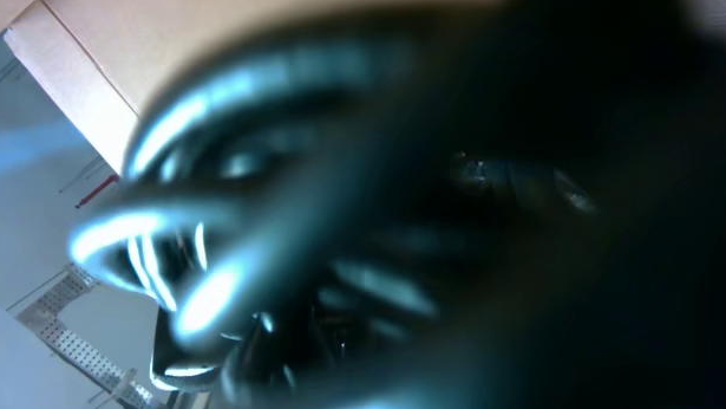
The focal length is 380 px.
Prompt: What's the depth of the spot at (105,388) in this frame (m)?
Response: The camera is 1.686 m from the spot at (105,388).

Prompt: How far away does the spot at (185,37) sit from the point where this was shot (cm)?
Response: Its depth is about 84.0 cm.

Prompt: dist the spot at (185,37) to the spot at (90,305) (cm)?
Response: Around 161.0 cm, point to point.

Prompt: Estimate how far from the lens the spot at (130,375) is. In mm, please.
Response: Roughly 1777 mm.

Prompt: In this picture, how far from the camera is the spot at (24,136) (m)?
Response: Its depth is about 2.173 m.

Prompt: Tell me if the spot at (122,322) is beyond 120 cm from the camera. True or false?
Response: true

